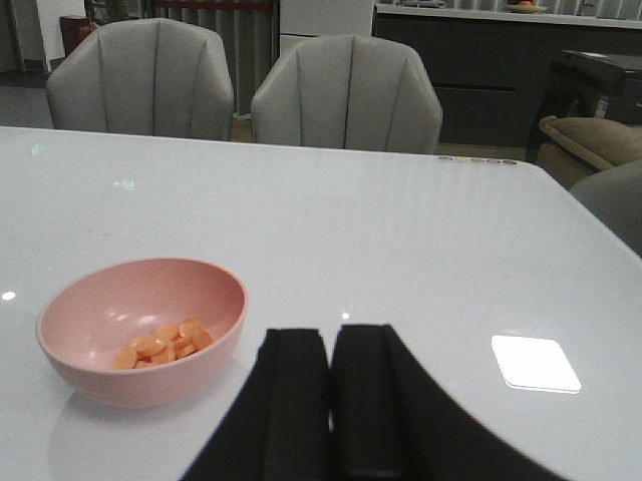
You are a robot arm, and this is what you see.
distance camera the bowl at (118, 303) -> 370 mm
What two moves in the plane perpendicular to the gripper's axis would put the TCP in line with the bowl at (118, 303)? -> 153 mm to the left / 111 mm down
